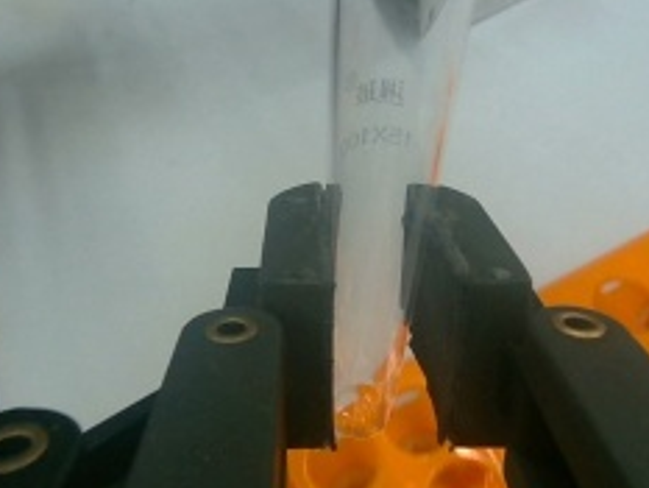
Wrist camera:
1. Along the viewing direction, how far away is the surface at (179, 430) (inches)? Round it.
Roughly 2 in
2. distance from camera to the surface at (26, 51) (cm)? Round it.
Roughly 40 cm
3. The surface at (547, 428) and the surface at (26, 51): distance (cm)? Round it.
Roughly 43 cm
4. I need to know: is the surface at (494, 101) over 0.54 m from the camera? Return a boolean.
False
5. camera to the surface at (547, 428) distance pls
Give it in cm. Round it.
Roughly 7 cm
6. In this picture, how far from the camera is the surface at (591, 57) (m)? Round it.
Roughly 0.31 m
